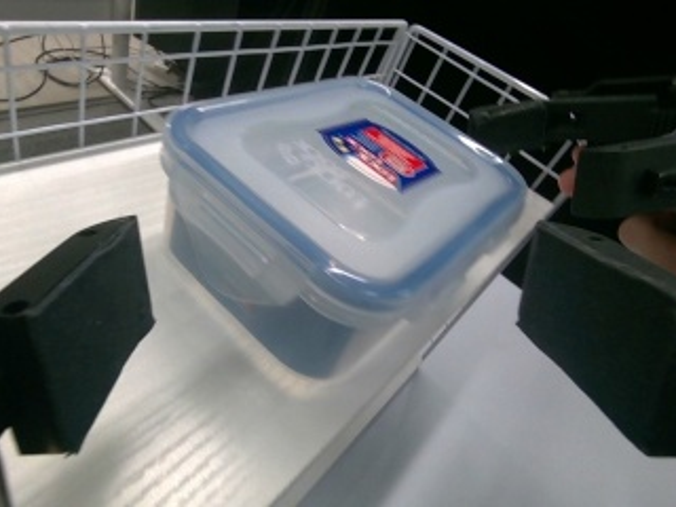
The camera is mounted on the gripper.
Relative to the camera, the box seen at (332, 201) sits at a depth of 13.5 cm.
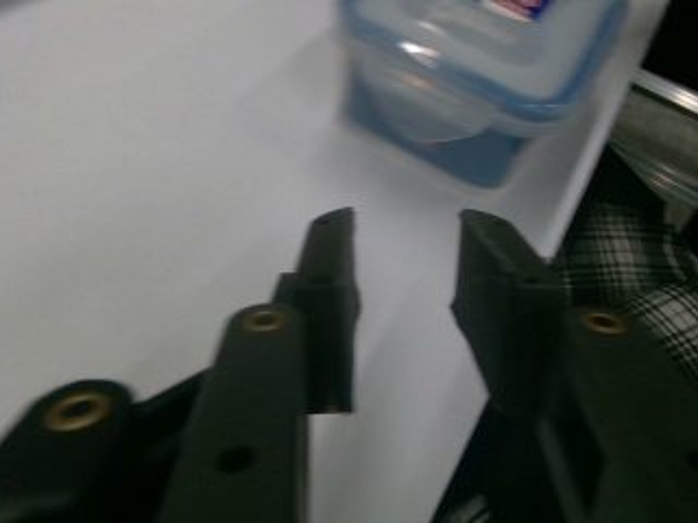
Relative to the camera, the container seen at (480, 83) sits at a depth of 15.2 cm.
